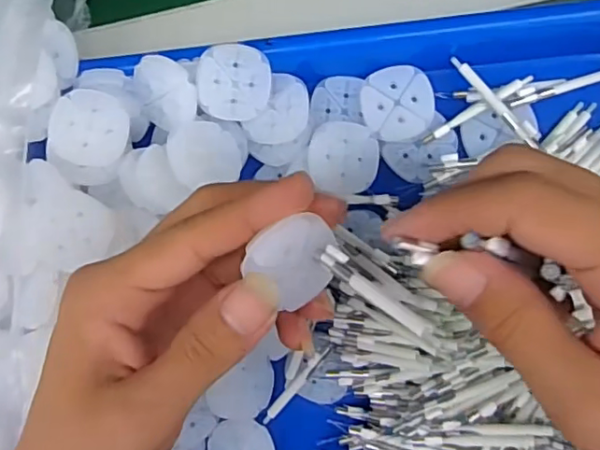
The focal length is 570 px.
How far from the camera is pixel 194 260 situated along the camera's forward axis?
19.0 centimetres

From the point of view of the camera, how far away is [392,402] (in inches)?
11.42

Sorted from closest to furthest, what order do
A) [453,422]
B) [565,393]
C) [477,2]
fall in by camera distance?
[565,393], [453,422], [477,2]

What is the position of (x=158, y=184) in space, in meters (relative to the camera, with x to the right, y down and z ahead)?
(-0.067, -0.019, 0.268)

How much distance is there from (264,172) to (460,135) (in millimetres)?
103

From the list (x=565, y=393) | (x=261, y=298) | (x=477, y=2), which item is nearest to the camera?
(x=565, y=393)

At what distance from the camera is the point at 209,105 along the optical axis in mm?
276

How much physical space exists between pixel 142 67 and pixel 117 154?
1.73 inches

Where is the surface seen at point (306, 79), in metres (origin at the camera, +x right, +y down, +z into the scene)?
(0.003, -0.076, 0.296)

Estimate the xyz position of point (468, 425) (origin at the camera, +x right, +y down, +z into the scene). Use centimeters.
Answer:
(7.8, 9.3, 26.3)

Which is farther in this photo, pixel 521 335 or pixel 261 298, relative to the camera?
pixel 261 298

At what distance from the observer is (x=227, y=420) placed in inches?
11.98

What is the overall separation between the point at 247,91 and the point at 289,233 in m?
0.11

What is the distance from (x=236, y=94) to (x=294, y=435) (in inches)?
7.14

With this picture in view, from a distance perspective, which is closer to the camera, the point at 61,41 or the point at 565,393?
the point at 565,393

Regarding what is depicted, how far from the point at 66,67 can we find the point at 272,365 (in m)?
0.19

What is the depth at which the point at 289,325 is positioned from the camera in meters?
0.22

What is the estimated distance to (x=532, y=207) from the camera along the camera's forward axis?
0.15 meters

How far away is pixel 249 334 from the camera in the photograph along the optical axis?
0.19 meters

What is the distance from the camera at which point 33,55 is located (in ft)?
0.82

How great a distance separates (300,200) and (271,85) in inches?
4.33

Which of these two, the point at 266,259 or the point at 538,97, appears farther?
the point at 538,97

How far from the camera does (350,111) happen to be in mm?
293
